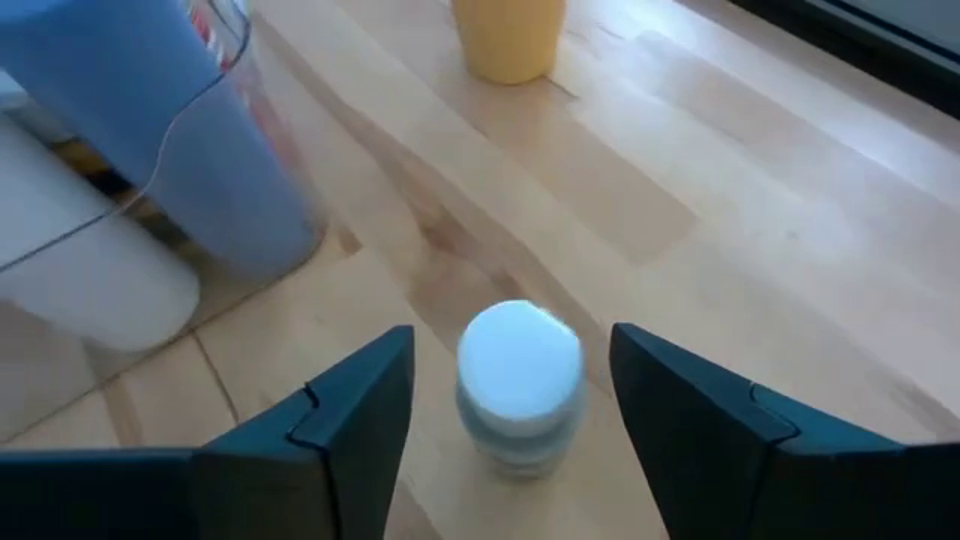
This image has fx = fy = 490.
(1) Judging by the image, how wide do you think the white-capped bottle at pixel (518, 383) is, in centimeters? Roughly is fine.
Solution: Approximately 3 cm
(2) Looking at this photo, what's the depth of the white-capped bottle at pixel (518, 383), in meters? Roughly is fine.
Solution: Approximately 0.10 m
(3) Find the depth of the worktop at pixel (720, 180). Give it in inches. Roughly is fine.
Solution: Approximately 9 in
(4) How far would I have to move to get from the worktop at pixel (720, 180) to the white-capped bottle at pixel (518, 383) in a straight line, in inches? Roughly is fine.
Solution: Approximately 8 in
